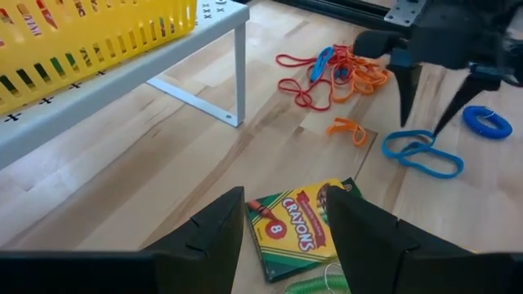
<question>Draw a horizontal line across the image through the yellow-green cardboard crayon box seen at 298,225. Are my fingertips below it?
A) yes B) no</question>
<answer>B</answer>
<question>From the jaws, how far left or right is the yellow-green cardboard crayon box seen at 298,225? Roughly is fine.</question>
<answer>right: 0.02m</answer>
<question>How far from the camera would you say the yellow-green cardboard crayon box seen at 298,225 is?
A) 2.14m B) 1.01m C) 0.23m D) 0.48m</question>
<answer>C</answer>
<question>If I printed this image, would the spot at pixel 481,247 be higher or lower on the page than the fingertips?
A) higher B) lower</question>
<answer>B</answer>
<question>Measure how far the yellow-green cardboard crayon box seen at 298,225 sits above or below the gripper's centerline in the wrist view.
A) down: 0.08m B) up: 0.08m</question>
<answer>A</answer>
